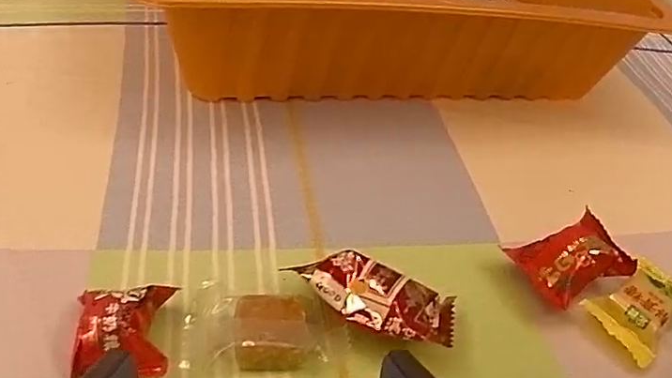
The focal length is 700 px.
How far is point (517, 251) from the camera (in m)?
0.236
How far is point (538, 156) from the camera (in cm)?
30.4
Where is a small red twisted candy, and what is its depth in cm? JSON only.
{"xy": [116, 332], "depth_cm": 18.4}
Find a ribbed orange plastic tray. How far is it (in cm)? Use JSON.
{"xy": [374, 60], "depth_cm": 30.0}
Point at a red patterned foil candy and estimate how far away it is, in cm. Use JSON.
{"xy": [378, 299], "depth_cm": 20.2}
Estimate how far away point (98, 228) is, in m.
0.241
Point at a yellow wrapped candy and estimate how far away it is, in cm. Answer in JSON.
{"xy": [637, 307], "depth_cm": 21.4}
